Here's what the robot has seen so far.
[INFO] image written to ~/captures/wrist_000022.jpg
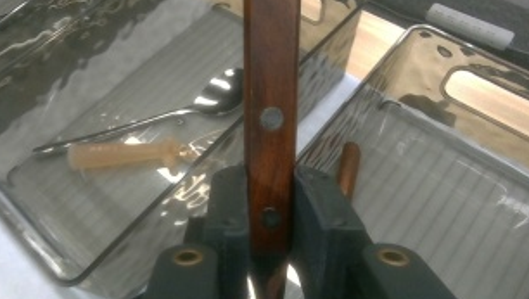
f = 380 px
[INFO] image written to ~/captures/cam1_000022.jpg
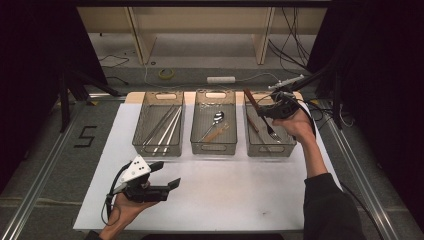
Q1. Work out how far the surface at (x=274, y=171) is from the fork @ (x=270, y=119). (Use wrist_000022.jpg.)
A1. roughly 0.5 inches

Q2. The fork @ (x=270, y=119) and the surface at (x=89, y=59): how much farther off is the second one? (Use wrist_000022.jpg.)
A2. 8.1 inches more distance.

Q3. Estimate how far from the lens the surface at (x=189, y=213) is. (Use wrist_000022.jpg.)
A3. 9.1 inches from the camera.

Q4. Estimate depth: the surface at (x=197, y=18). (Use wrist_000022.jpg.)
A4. Roughly 14.4 inches from the viewpoint.

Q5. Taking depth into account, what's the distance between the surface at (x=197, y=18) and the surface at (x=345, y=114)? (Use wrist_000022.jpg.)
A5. Around 8.1 inches.

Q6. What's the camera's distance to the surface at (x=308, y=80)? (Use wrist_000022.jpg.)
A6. Depth: 10.4 inches.

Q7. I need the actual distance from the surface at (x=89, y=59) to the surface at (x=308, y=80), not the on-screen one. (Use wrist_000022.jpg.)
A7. Somewhere around 6.8 inches.

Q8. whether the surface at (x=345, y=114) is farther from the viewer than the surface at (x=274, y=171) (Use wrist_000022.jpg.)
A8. Yes.

